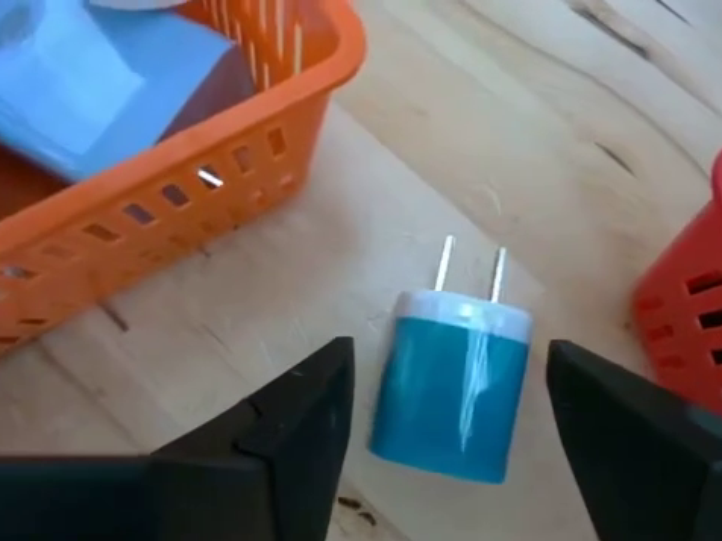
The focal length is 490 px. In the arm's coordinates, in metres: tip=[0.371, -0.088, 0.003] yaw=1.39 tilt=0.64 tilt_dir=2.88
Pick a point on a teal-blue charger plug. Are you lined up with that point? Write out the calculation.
Teal-blue charger plug: at (454, 393)
Going straight down, the gripper lands at: (452, 360)
Gap right in the picture ≈ 0.000 m
Gap up in the picture ≈ -0.007 m
Picture right, in the arm's axes = (cos(yaw), sin(yaw)) = (cos(1.39), sin(1.39)) = (0.180, 0.984)
Picture up, in the arm's axes = (-sin(yaw), cos(yaw)) = (-0.984, 0.180)
Move = gap right · picture right + gap up · picture up = 0.000 · (0.180, 0.984) + (-0.007) · (-0.984, 0.180) = (0.007, -0.001) m
New position = tip + move = (0.371, -0.088) + (0.007, -0.001) = (0.378, -0.089) m
Distance to move = √(0.007² + (-0.001)²) = 0.007 m
Lined up (within 0.02 m)? 0.007 < 0.02, so yes
